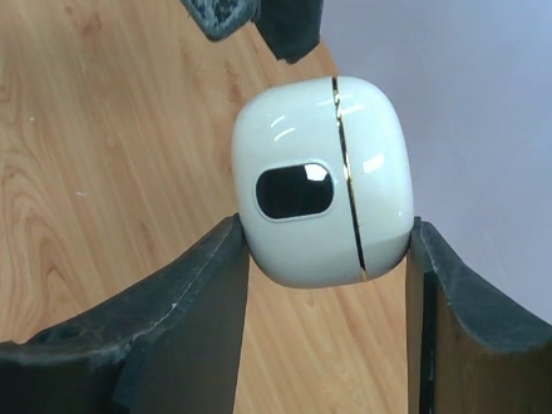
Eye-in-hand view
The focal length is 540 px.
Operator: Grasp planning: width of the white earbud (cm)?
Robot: 4.3
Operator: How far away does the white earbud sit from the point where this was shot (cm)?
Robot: 12.9
